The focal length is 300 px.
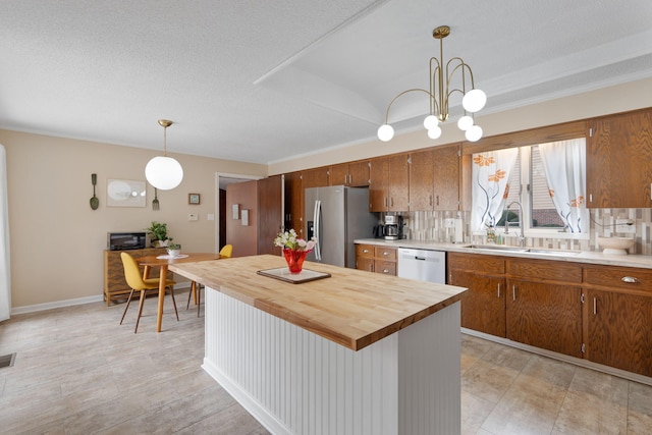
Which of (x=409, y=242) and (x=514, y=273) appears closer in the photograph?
(x=514, y=273)

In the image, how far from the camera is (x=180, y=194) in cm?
507

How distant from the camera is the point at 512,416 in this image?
1843mm

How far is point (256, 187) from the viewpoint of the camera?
18.5 feet

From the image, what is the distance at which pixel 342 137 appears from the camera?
14.1 ft

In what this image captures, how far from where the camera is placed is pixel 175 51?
6.72ft

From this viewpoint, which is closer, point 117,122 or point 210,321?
point 210,321

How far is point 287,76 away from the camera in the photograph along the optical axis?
2693 mm

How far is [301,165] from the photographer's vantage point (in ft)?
18.1

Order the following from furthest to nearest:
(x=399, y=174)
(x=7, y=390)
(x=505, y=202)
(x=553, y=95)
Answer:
(x=399, y=174)
(x=505, y=202)
(x=553, y=95)
(x=7, y=390)

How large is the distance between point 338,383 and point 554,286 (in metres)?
2.18

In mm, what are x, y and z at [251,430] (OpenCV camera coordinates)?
(-439, 1250, 1757)

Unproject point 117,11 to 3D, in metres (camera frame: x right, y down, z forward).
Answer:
(-1.15, -1.13, 1.65)

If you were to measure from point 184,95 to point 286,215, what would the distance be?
317 cm

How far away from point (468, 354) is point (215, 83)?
3.22m

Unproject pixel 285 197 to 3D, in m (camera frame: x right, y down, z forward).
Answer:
(-0.77, -0.39, 5.75)

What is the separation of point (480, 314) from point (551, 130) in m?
1.87

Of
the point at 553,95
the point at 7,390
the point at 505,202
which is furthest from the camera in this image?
the point at 505,202

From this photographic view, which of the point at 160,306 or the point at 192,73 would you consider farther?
the point at 160,306

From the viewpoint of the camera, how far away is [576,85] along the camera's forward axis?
2.56 m

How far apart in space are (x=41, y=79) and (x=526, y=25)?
3.67 metres

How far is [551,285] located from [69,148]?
584 cm

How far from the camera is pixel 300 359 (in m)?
1.61
